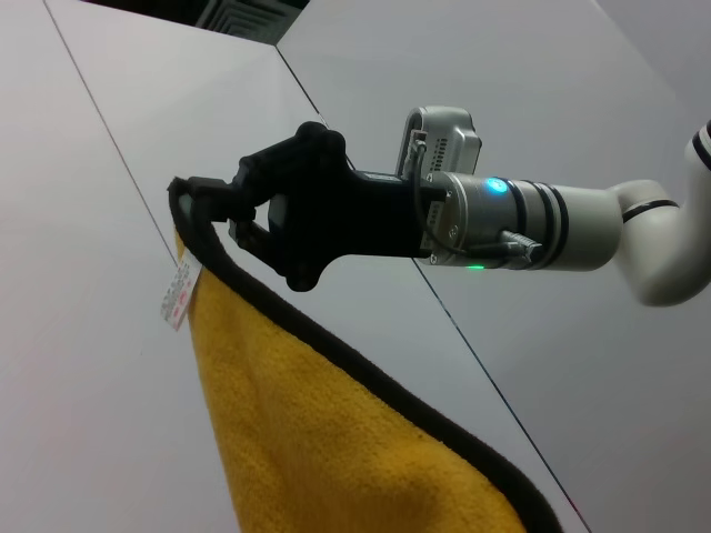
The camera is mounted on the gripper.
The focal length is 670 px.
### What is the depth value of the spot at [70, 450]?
About 479 mm.

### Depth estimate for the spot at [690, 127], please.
About 697 mm.

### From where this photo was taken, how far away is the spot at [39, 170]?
About 623 mm.

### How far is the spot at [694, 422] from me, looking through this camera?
About 720 mm.

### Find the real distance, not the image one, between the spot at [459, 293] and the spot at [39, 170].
About 509 mm.

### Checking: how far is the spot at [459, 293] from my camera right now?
About 875 mm.

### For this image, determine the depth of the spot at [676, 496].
About 728 mm.

